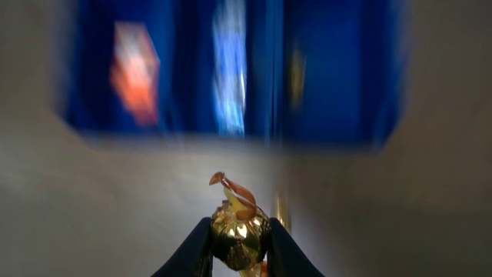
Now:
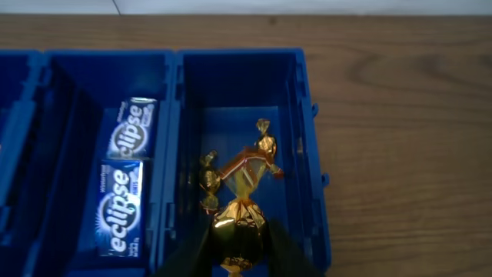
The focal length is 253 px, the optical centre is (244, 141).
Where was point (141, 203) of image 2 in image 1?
[246, 98]
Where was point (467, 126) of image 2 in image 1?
out of view
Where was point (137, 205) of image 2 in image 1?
[242, 99]
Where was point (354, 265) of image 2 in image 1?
[405, 152]
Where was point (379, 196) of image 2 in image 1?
[435, 100]
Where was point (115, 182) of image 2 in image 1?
[227, 82]
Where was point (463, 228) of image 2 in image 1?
out of view
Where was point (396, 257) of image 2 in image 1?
[443, 148]
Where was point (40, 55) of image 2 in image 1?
out of view
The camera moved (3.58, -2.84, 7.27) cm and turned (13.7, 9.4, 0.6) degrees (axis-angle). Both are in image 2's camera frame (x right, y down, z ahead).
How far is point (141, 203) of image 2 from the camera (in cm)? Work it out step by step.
Match in image 1: (246, 98)
Lens distortion: small
Corrected for the turn = (246, 98) rotated by (-13.7, -9.4, -0.6) degrees = (204, 159)
Parallax in x = 204 - 141 = 63 px
Pixels from centre = 204 - 244 = -40 px
Depth = (focal length × move right - pixels from centre × move ahead) / parallax = (253 × 3.58 - (-40) × 7.27) / 63 = (905.74 - (-290.8)) / 63 = 1196.54 / 63 = 19.0 cm
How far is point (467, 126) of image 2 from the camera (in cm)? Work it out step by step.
Match in image 1: out of view, so can't triangulate
Estimated depth ≈ 26.9 cm
